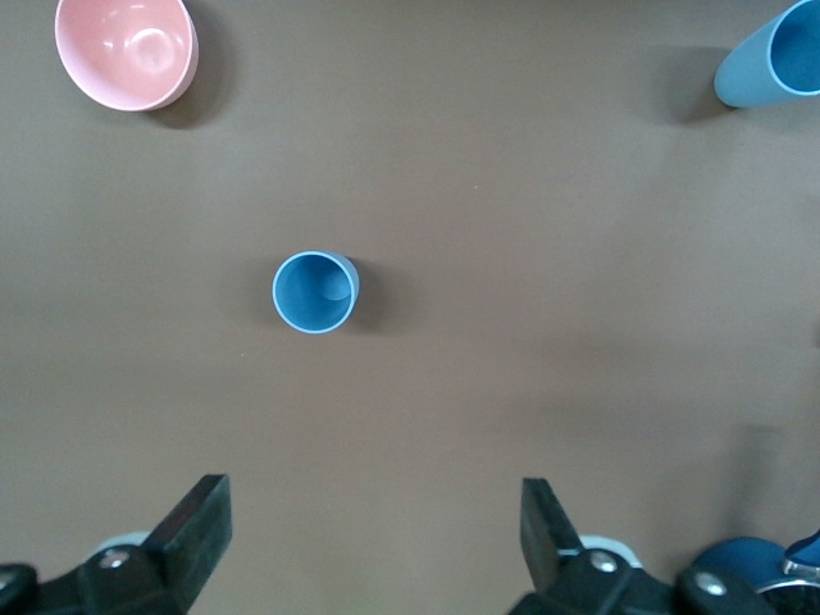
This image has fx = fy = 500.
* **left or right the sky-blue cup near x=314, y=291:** left
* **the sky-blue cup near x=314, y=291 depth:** 57.1 cm
